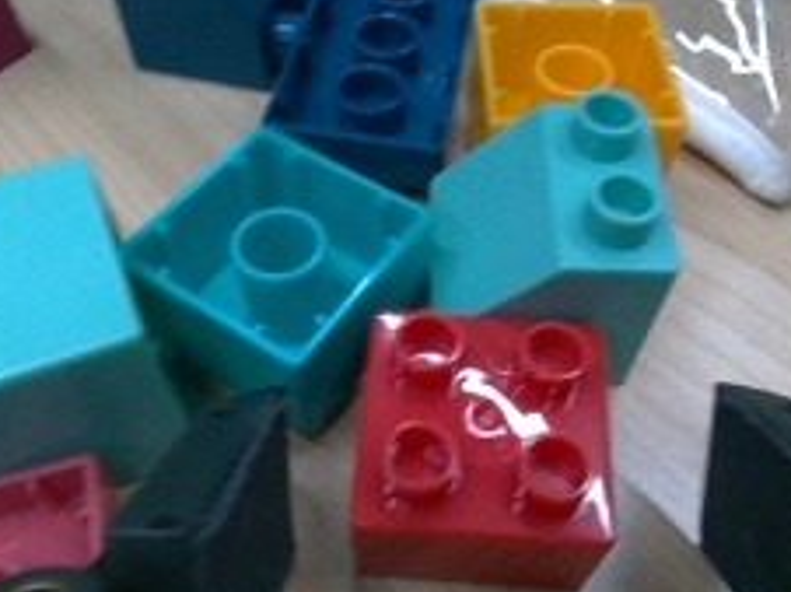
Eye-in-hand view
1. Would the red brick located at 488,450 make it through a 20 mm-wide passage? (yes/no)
No
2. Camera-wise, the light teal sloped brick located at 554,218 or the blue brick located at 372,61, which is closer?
The light teal sloped brick
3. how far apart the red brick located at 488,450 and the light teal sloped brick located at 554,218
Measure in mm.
32 mm
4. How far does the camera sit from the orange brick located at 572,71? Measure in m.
0.130 m
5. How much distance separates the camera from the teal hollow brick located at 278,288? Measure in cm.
10.4 cm
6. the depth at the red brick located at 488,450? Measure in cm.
9.5 cm
